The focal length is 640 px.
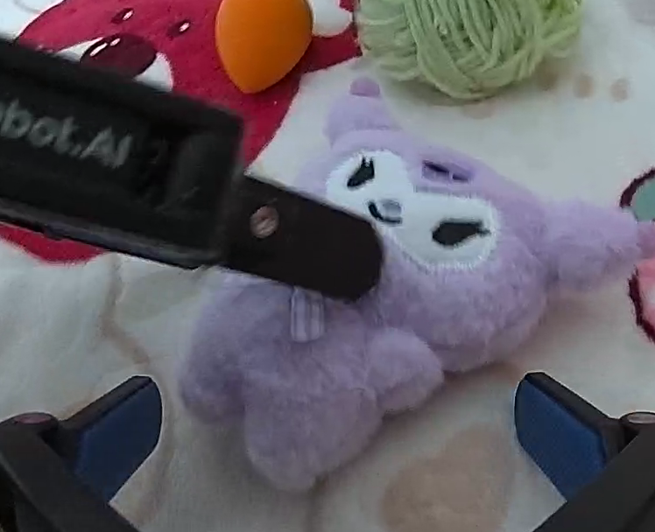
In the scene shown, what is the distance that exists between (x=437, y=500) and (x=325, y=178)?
3.02 inches

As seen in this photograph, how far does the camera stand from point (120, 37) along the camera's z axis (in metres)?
0.309

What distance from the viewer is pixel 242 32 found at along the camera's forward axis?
24.0 centimetres

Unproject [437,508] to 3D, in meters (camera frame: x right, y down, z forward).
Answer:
(0.024, 0.055, 0.138)

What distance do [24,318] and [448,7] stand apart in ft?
0.570

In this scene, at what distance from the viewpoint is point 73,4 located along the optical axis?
36.1cm

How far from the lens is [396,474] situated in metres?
0.146

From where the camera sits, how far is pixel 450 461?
14.5 centimetres

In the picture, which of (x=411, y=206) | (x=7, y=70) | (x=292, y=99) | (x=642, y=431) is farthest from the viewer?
(x=292, y=99)

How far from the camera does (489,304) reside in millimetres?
133

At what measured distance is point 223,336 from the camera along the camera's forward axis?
13.4 centimetres

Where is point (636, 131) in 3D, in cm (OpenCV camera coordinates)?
(10.2, -4.3, 19.4)

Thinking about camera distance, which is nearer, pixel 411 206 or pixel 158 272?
pixel 411 206

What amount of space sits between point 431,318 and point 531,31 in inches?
4.39

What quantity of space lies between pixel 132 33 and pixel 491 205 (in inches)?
9.56

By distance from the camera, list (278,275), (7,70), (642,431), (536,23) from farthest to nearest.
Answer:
(536,23) → (278,275) → (642,431) → (7,70)

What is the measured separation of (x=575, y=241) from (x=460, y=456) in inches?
2.19

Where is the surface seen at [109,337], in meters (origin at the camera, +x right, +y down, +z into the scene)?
(-0.067, 0.023, 0.193)

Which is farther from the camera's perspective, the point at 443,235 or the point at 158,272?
the point at 158,272

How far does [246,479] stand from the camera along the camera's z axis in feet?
0.500

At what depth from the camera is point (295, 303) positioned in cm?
13.0

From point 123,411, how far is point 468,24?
154 millimetres
